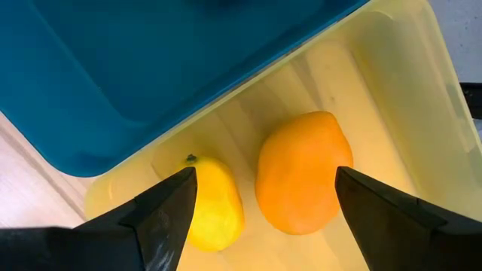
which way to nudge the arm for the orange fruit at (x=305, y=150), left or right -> right
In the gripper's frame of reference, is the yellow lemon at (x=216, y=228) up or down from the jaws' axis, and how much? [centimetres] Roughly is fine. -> 5 cm down
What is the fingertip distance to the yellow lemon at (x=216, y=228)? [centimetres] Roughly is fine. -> approximately 6 cm
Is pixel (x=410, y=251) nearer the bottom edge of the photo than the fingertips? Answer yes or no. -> yes
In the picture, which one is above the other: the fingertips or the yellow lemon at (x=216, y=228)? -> the fingertips
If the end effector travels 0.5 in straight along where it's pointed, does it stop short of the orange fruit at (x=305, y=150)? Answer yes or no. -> yes
